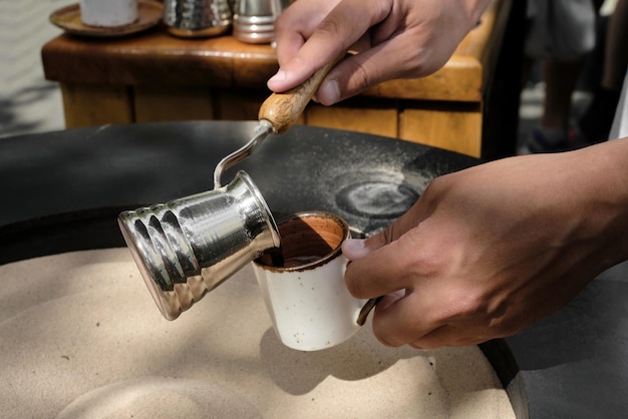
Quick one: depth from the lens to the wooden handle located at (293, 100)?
Its depth is about 79.5 cm.
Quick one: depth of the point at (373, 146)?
Its depth is about 97.1 cm.
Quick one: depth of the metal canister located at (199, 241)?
Its depth is about 68.3 cm.
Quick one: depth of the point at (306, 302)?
Its depth is about 72.5 cm.
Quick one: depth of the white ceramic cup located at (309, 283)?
Its depth is about 71.7 cm.
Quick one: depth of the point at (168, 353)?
Its depth is about 81.8 cm.
